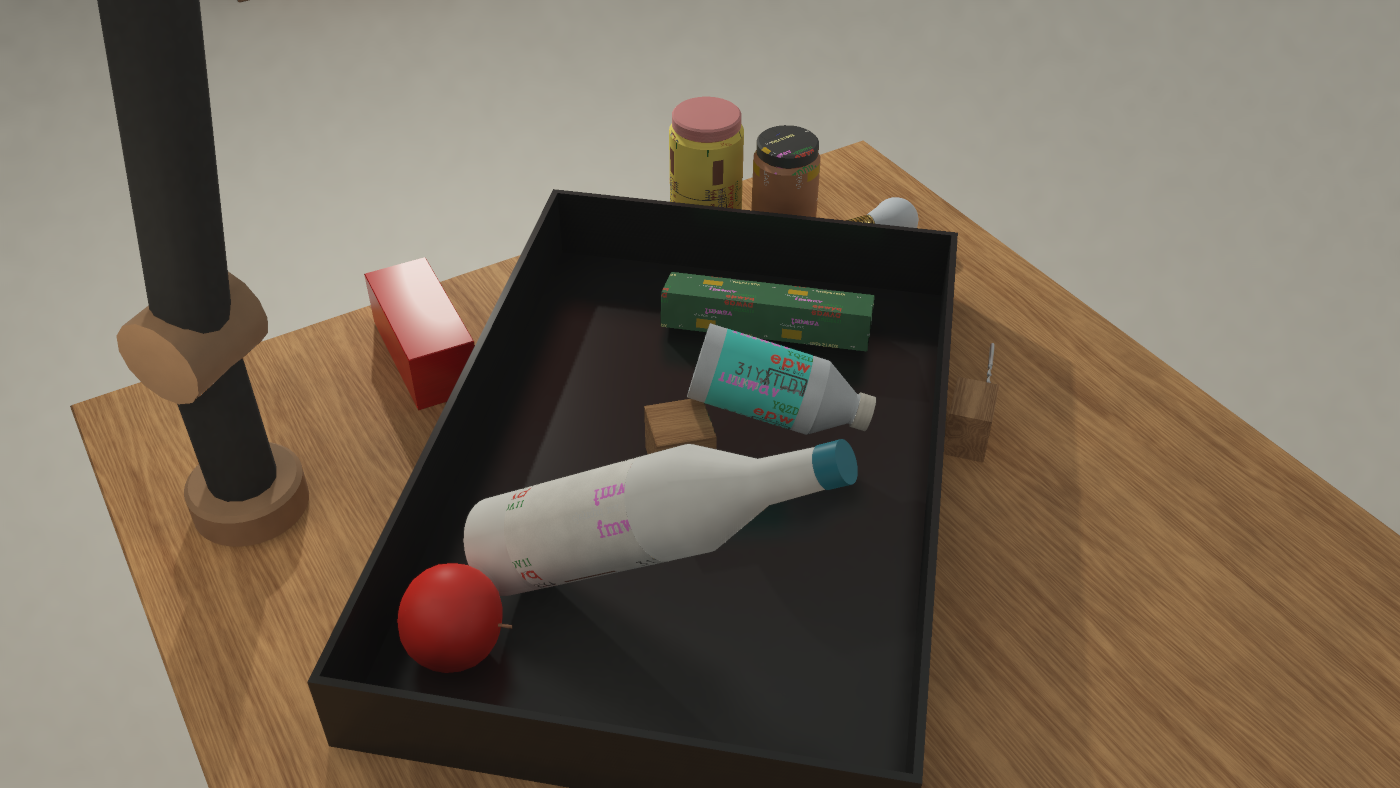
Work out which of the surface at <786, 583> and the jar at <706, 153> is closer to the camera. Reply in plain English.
Between the surface at <786, 583> and the jar at <706, 153>, the one closer to the camera is the surface at <786, 583>.
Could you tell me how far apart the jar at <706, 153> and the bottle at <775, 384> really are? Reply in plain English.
From the jar at <706, 153> to the bottle at <775, 384> it is 34.1 cm.
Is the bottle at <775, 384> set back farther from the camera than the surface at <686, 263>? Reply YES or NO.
NO
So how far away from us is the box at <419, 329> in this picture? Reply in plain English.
From where the picture was taken, the box at <419, 329> is about 113.4 cm away.
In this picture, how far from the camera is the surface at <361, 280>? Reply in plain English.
The surface at <361, 280> appears at a camera distance of 232.2 cm.
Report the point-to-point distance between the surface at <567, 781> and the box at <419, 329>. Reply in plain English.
The estimated distance from the box at <419, 329> to the surface at <567, 781> is 45.0 cm.
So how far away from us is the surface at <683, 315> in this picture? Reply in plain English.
The depth of the surface at <683, 315> is 120.3 cm.
